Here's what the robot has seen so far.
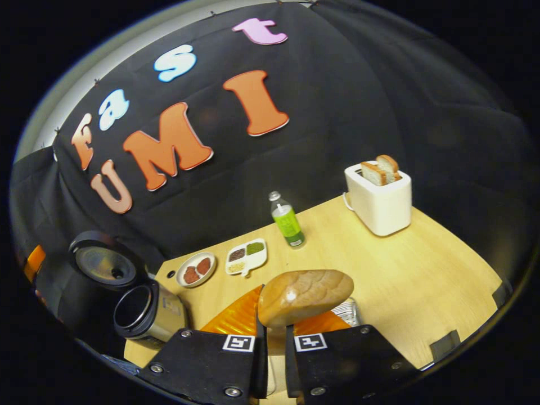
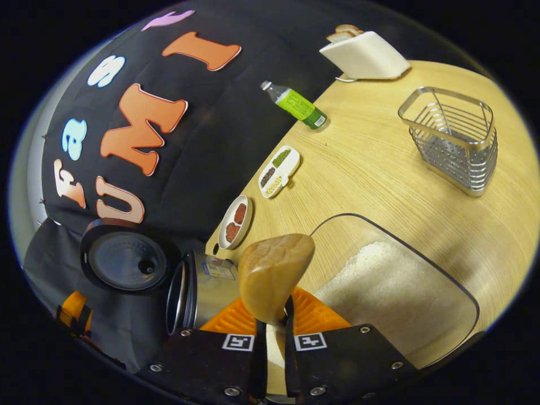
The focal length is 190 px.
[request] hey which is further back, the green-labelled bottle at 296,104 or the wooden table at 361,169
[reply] The green-labelled bottle.
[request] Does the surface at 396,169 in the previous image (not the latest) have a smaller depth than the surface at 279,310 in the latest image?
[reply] No.
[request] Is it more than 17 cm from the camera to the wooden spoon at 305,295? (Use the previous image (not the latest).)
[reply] No.
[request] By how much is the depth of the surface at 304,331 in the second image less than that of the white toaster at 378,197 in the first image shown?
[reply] 29.0 cm.
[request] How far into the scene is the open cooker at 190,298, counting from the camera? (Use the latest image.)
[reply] ~22.9 cm.
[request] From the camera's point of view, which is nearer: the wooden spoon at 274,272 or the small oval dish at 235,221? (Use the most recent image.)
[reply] The wooden spoon.
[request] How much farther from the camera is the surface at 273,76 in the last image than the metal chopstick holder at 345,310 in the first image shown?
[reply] 26.0 cm.
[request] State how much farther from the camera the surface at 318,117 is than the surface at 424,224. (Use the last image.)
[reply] ~23.9 cm.
